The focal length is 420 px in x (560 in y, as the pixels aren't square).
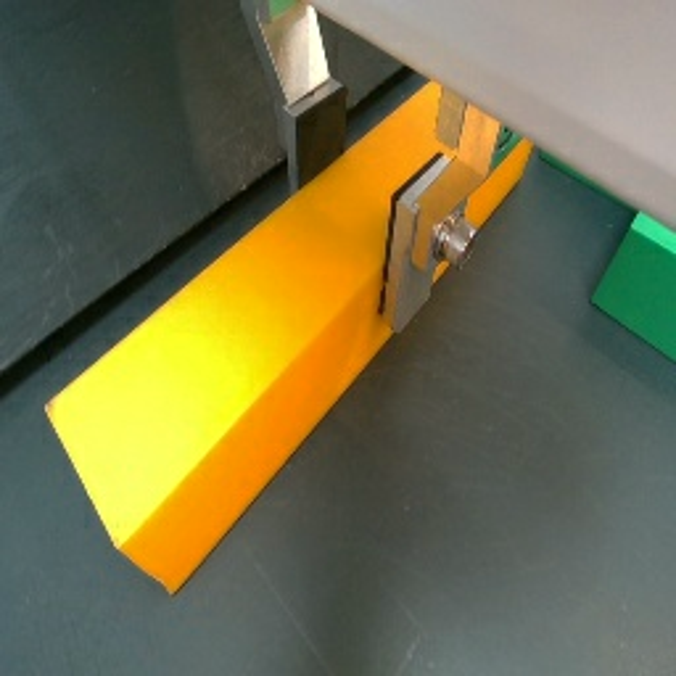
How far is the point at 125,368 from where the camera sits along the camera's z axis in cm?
10.5

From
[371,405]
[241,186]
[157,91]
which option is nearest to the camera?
[371,405]

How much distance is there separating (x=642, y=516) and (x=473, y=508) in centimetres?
5.2

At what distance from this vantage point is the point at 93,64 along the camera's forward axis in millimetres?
154

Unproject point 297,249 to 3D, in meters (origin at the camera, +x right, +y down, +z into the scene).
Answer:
(-0.010, -0.021, 0.124)

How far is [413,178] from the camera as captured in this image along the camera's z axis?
0.365 ft

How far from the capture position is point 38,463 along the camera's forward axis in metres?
0.136

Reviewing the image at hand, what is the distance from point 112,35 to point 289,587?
0.534 feet

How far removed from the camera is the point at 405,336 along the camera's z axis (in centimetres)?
15.8

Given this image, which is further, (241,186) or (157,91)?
(241,186)

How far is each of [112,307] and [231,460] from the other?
0.304ft

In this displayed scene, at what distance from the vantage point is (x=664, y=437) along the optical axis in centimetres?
13.8

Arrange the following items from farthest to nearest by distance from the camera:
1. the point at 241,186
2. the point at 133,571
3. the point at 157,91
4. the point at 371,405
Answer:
the point at 241,186 > the point at 157,91 > the point at 371,405 > the point at 133,571

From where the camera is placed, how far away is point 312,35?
4.90 inches

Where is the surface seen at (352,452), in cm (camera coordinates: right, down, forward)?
(0.7, 2.8, 13.7)

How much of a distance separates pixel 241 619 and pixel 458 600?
0.061m

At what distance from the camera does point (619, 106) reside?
47 millimetres

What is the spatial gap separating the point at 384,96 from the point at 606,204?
12.3cm

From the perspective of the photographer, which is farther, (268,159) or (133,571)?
(268,159)

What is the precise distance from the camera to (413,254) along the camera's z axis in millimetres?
115

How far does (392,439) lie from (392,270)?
0.145 feet

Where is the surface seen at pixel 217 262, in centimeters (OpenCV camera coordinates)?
(-3.3, -1.7, 12.1)
